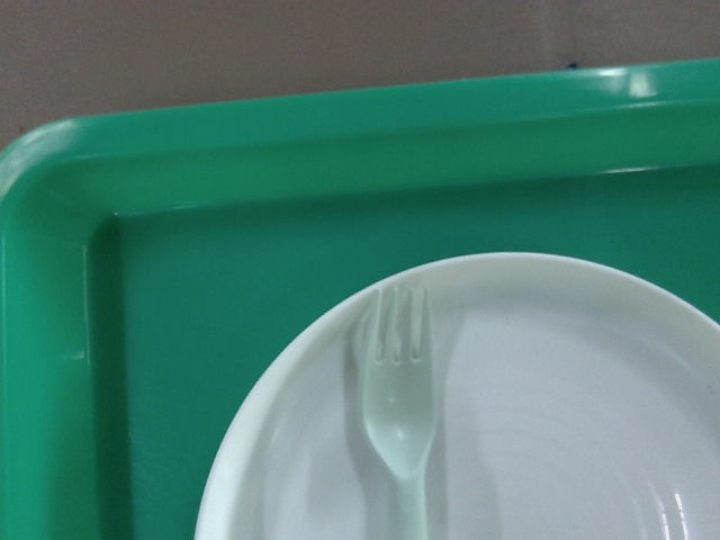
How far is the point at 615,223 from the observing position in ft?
0.58

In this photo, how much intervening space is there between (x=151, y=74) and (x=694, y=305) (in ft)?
0.68

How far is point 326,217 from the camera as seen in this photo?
0.593 feet

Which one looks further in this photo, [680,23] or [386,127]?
[680,23]

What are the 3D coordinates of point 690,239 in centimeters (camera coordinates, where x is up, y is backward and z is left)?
(1.1, -17.7, -11.2)

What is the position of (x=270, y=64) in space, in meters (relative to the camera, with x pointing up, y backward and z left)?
(0.075, -0.189, 0.032)

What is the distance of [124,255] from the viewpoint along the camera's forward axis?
0.18 meters

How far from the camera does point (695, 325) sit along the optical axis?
0.16 metres

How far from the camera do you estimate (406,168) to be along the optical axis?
0.557 feet

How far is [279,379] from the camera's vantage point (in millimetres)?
163

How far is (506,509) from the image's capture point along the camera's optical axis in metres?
0.16

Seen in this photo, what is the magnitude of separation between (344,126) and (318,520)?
12.1 cm

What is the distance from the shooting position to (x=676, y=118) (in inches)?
6.22

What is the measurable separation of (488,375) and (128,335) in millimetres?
121

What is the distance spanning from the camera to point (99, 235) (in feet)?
0.59

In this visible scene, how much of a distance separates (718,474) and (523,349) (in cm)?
7.1

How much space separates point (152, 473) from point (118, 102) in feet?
0.43

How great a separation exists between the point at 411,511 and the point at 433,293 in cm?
6.9

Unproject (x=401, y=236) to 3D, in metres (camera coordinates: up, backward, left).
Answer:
(0.012, -0.179, -0.014)
